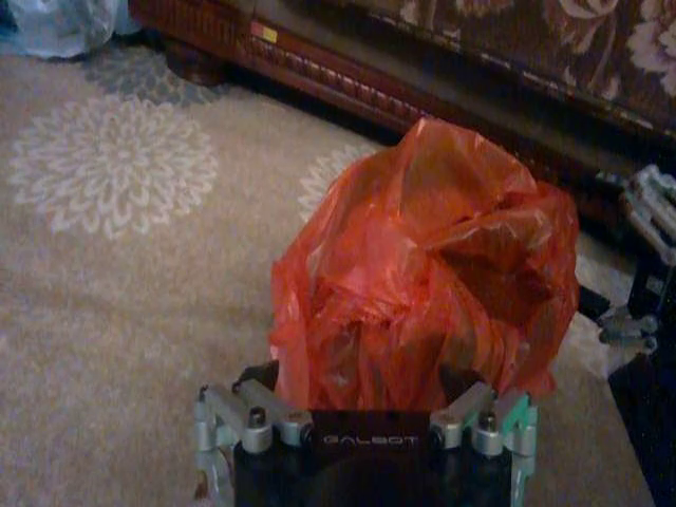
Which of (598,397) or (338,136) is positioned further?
(338,136)

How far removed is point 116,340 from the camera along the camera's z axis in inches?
17.74

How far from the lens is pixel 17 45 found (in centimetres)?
69.4

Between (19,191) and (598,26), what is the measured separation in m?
0.98

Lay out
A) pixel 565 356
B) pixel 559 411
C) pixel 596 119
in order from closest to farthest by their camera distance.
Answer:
pixel 559 411 → pixel 565 356 → pixel 596 119

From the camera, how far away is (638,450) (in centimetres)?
59.4

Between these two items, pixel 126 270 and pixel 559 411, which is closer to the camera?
pixel 126 270

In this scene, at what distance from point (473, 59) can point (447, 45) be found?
5.7 centimetres

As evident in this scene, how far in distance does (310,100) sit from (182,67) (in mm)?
324

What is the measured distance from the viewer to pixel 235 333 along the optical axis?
1.664 feet

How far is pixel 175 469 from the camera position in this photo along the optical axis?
39.2 cm

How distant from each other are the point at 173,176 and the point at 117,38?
429mm

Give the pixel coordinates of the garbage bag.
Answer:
(423, 275)

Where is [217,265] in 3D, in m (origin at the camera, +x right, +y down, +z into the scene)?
(-0.207, 0.010, 0.562)

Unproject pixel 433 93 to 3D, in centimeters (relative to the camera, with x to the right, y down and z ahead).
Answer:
(20.5, -27.9, 77.8)

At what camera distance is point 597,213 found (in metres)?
0.86

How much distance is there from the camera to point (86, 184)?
573 millimetres

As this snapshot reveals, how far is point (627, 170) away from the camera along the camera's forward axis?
81.7 cm
